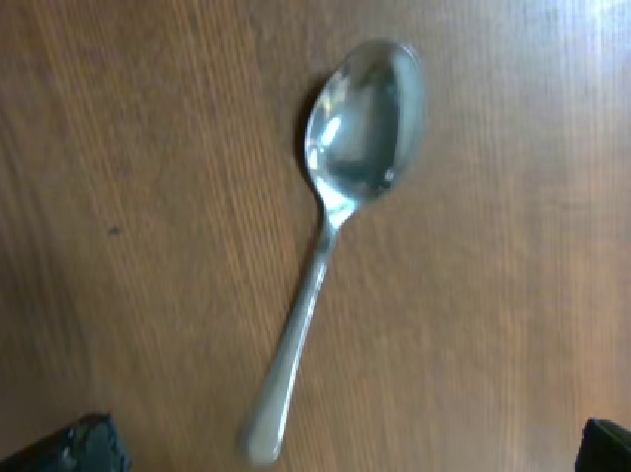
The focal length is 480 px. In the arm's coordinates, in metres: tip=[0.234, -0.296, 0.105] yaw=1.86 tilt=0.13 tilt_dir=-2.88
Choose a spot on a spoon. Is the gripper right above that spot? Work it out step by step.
Spoon: pixel (365, 125)
Going straight down, the gripper lands at: (345, 267)
Gap right in the picture ~ 0.007 m
Gap up in the picture ~ 0.059 m
Picture right, in the arm's axes = (cos(yaw), sin(yaw)) = (cos(1.86), sin(1.86)) = (-0.285, 0.958)
Picture up, in the arm's axes = (-sin(yaw), cos(yaw)) = (-0.958, -0.285)
Move = gap right * picture right + gap up * picture up = 0.007 * (-0.285, 0.958) + 0.059 * (-0.958, -0.285) = (-0.059, -0.010) m
Goal = tip + move = (0.234, -0.296) + (-0.059, -0.010) = (0.175, -0.306) m
Distance to move = sqrt((-0.059)**2 + (-0.010)**2) = 0.060 m
Lined up (within 0.02 m)? 0.060 >= 0.02, so no
